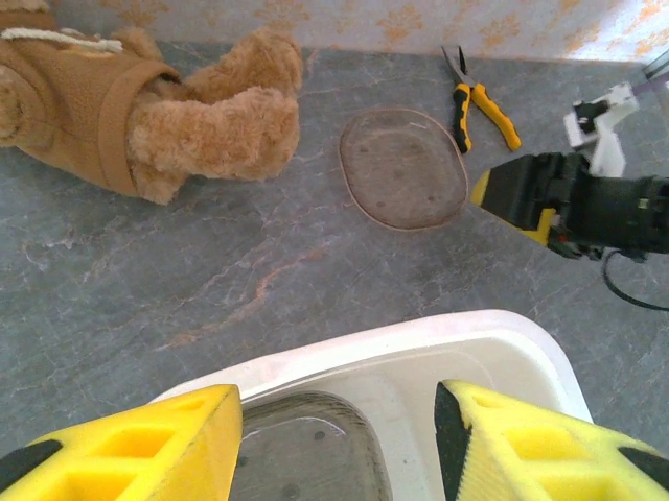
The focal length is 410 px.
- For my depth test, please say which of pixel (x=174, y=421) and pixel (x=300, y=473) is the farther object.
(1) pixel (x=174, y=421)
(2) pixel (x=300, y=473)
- (2) pixel (x=300, y=473)
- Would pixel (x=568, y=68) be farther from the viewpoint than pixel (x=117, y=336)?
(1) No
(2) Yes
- (2) Yes
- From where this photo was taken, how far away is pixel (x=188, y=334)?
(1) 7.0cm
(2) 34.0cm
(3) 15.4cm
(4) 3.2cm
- (2) 34.0cm
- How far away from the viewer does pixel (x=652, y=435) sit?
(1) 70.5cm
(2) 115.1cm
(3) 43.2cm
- (3) 43.2cm
